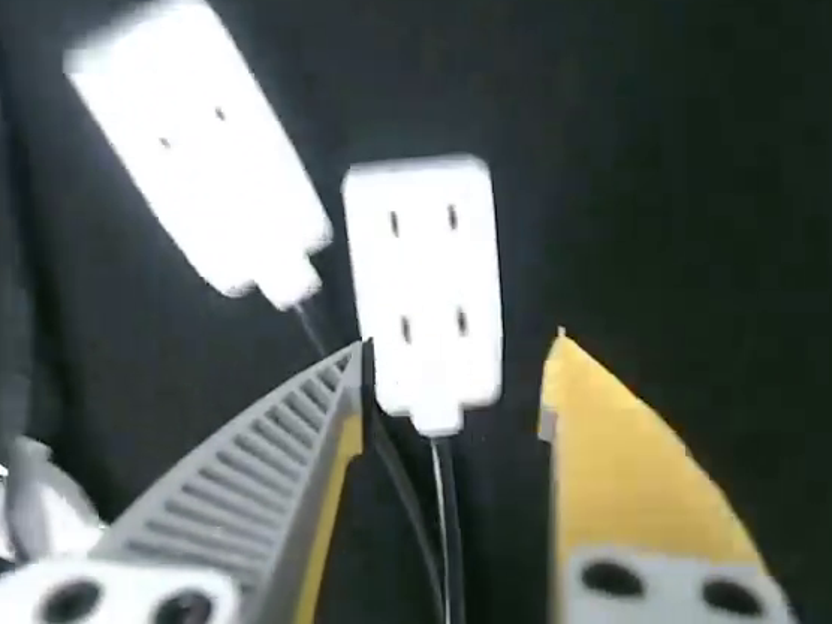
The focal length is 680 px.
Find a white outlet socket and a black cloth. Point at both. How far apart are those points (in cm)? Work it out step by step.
White outlet socket: at (419, 216), depth: about 15.1 cm
Black cloth: at (672, 86), depth: about 15.3 cm
Offset in the image plane: about 6.4 cm
Depth offset = 15.3 - 15.1 = 0.2 cm
Straight-line distance = sqrt(offset in the image plane^2 + depth offset^2) = sqrt(6.4^2 + 0.2^2) = 6.4 cm
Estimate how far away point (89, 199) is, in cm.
14.3
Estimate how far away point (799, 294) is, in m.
0.161
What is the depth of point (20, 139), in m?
0.141
